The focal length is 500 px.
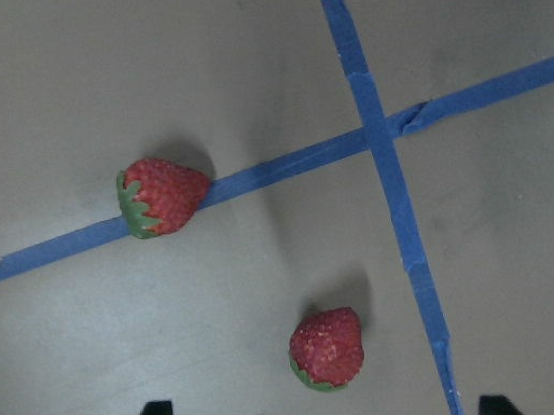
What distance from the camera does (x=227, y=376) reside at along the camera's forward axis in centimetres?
23.4

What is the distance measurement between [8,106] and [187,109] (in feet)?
0.24

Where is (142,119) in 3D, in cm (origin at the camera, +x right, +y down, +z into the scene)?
(-5.7, -3.7, 21.5)

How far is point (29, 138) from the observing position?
0.705 feet

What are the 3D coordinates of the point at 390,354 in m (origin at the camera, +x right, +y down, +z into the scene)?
(0.054, 0.069, 0.234)

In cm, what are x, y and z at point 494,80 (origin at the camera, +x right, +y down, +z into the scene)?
(9.2, -5.4, 21.4)

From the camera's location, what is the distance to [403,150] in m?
0.22

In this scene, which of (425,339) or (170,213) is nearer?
(170,213)

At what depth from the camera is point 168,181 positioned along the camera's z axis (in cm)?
19.3

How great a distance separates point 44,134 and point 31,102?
0.01 m

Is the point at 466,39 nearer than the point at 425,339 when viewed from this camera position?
Yes

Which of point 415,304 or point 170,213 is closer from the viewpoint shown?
point 170,213

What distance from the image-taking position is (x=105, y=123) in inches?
8.45

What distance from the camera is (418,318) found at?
9.09 inches

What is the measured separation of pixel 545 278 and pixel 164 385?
0.18 m

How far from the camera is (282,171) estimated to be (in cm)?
21.9

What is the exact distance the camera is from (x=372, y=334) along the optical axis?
0.23 metres

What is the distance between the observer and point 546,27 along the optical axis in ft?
0.69

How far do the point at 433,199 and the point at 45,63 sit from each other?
0.573 feet

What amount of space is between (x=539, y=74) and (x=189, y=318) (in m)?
0.19

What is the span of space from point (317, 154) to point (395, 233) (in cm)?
5.0
